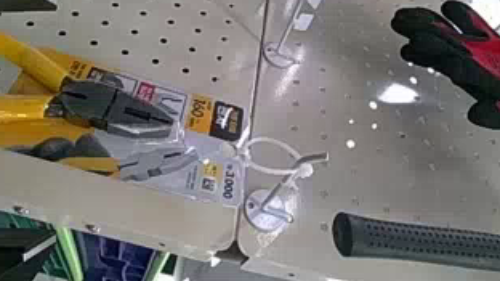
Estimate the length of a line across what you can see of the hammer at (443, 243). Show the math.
Real size ≈ 2.1 cm
Edges: (441, 263), (446, 228)
Size in the image = √((446 - 441)² + (263 - 228)²) = 35 px
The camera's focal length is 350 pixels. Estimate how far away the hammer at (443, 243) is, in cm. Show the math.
Distance from the camera = focal length × real size / size in the image = 350 × 2.1 / 35 = 21.0 cm
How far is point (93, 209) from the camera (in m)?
0.237
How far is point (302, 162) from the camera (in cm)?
19.3
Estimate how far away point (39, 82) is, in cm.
18.6
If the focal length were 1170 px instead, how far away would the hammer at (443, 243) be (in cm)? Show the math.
Distance from the camera = focal length × real size / size in the image = 1170 × 2.1 / 35 = 70.2 cm
